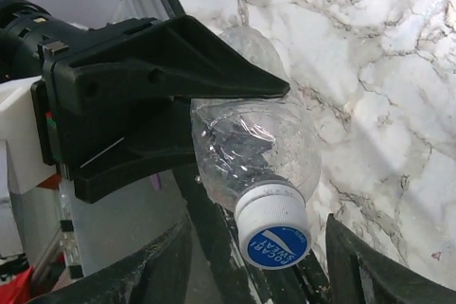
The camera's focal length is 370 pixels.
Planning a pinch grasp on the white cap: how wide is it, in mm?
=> roughly 27 millimeters
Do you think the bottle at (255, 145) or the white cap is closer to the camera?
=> the white cap
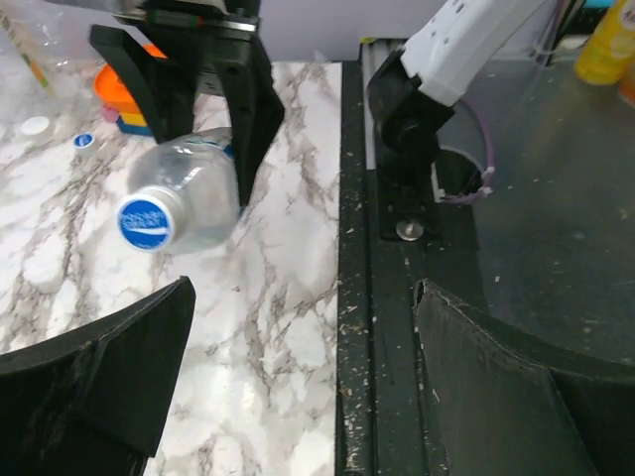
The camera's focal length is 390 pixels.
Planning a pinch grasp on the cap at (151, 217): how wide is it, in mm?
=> roughly 32 millimeters
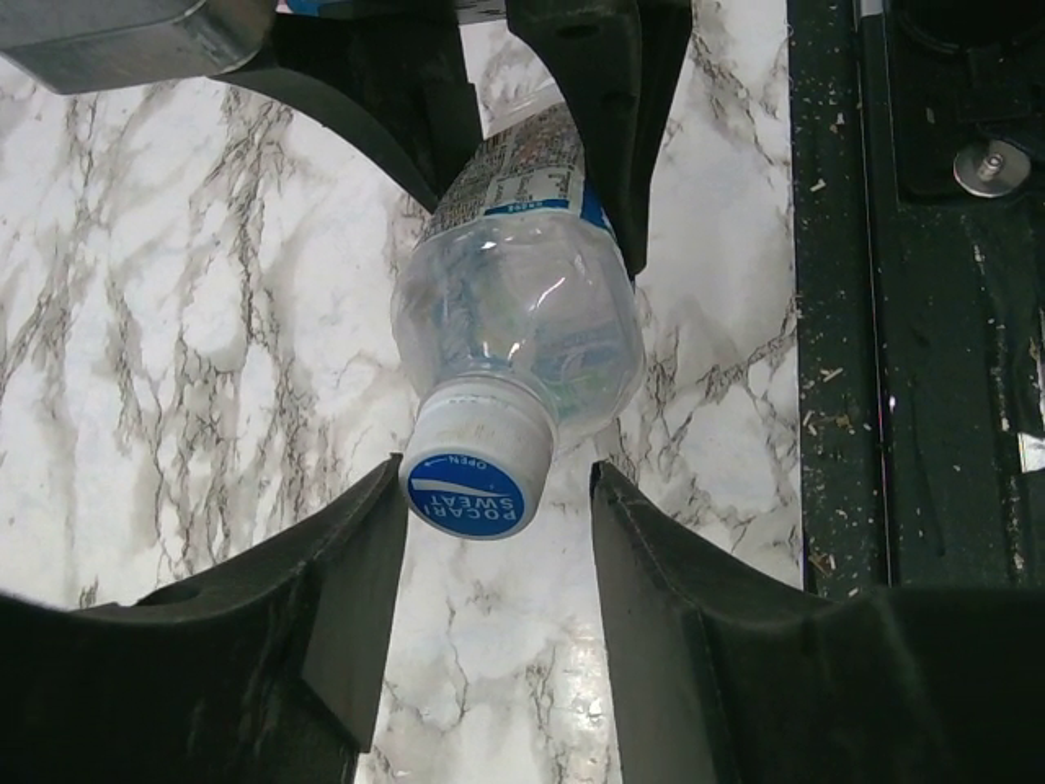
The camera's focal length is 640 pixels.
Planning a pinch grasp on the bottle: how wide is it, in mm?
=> roughly 62 millimeters
